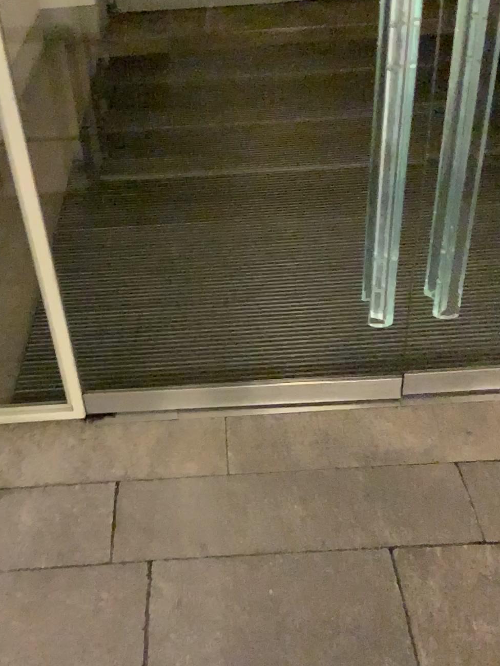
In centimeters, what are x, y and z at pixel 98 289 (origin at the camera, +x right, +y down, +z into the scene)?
(-74, -21, 394)

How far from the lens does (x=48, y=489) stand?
2858 mm

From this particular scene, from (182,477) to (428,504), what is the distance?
85 cm

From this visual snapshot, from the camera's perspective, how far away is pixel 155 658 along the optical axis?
2.30 metres

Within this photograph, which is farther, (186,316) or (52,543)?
(186,316)

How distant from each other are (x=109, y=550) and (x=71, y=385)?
647 mm

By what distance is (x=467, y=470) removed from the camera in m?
2.89

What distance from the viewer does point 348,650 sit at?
7.60 feet

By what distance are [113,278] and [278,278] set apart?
2.71 feet

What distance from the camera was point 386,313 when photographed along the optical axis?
2927mm

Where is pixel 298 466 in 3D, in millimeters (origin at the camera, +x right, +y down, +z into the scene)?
(173, 480, 2919)

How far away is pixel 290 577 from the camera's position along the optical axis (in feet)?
8.29

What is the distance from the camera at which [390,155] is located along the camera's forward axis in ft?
8.68

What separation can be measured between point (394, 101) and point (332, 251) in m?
1.56

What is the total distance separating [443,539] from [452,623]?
32 cm

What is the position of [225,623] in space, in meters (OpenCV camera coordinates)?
(-0.07, 0.86, 2.39)

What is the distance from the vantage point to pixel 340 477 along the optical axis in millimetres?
2870

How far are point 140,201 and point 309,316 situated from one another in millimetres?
1466

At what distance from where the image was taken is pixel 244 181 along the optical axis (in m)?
4.76
